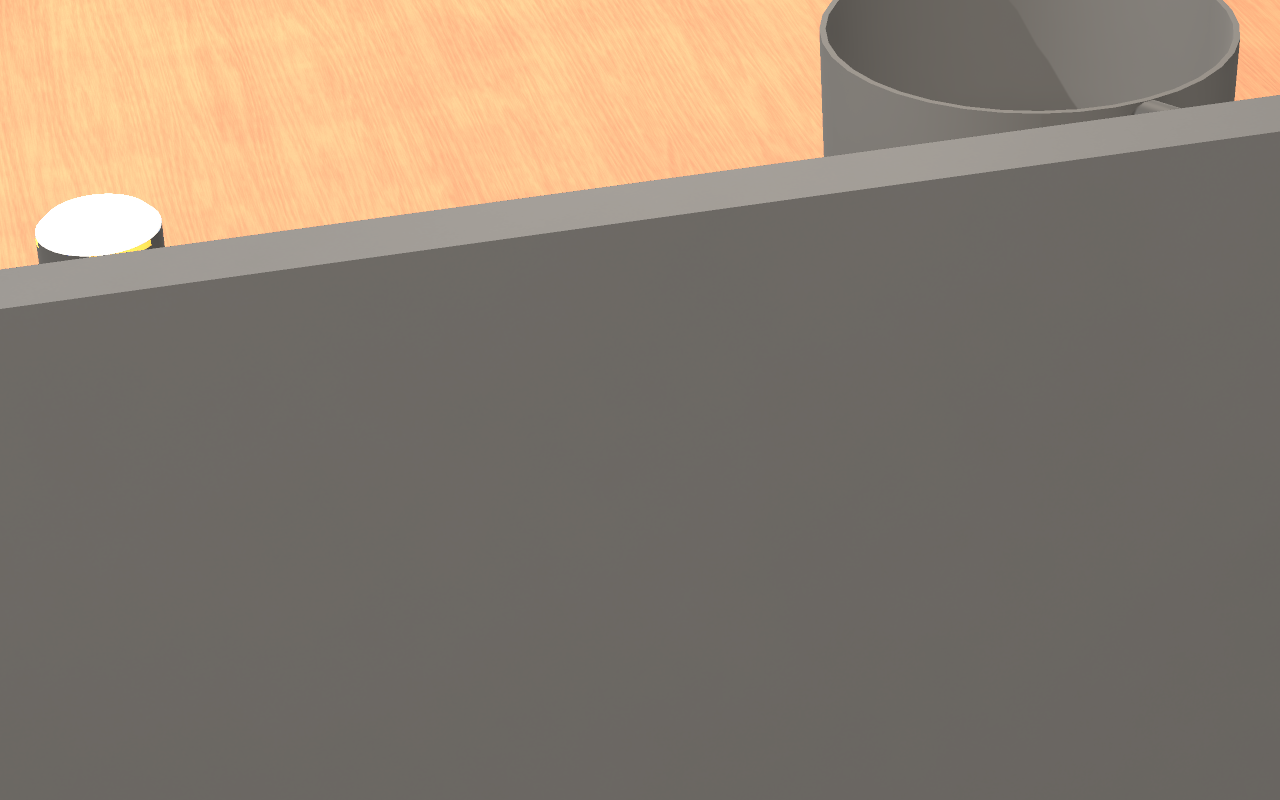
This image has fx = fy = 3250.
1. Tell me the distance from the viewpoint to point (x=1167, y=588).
Depth: 2.8 ft.
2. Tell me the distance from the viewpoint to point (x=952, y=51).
Depth: 5.4 ft.
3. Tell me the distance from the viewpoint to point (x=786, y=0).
Depth: 6.2 ft.
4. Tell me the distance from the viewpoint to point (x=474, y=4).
Depth: 6.2 ft.
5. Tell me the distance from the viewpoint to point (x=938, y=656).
Depth: 2.8 ft.
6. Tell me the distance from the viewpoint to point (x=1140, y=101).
Depth: 4.8 ft.
